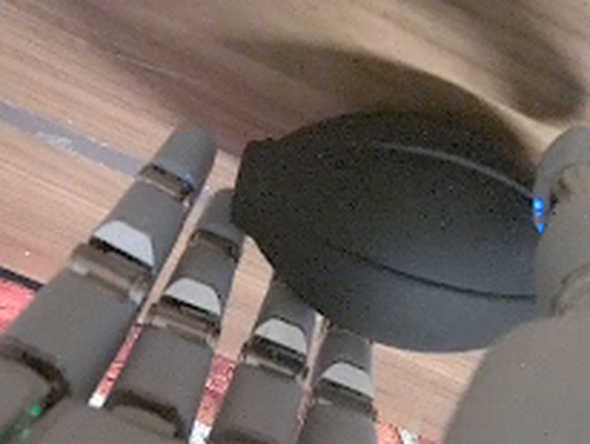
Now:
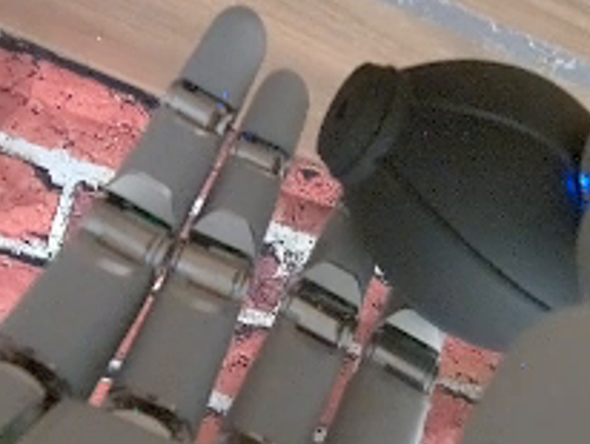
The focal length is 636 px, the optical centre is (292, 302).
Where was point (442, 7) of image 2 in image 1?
hidden
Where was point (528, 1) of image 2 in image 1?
hidden
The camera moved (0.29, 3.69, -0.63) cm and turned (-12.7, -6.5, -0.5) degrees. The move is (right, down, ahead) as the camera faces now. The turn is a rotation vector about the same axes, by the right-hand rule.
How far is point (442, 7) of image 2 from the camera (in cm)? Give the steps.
In image 1: hidden, so can't triangulate
Depth: about 24.4 cm
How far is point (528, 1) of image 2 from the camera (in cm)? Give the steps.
In image 1: hidden, so can't triangulate
Depth: about 22.2 cm
